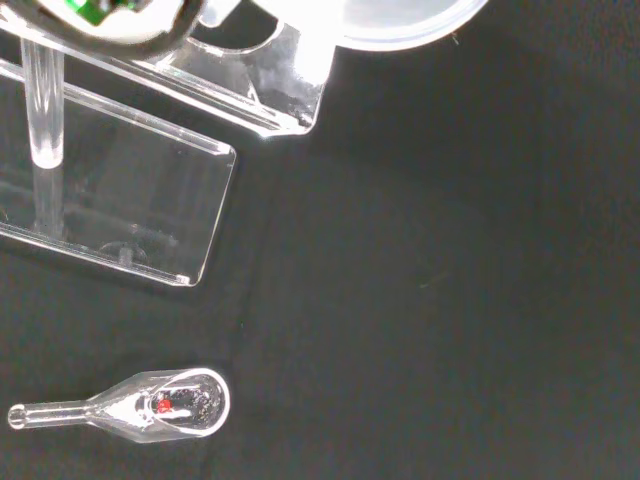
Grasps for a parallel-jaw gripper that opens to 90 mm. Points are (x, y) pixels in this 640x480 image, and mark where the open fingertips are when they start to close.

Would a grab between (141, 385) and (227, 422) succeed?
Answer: No

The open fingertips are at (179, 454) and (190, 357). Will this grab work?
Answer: Yes

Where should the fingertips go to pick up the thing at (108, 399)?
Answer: [[174, 336], [185, 476]]

